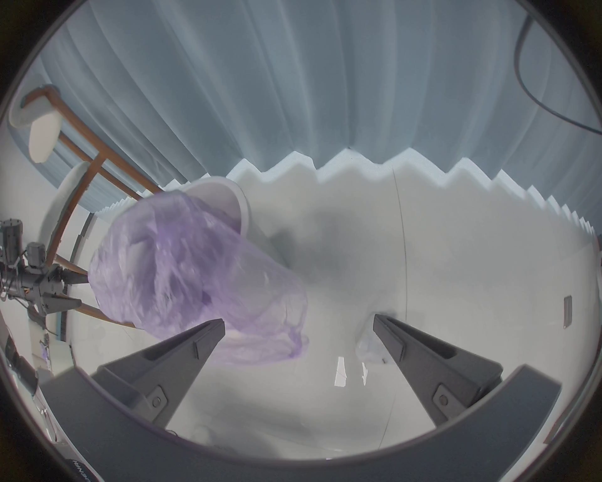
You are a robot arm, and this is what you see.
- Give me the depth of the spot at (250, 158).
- ~495mm
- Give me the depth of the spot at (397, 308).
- ~283mm
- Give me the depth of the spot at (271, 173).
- ~530mm
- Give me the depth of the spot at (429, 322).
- ~249mm
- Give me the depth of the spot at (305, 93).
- ~266mm
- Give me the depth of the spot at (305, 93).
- ~267mm
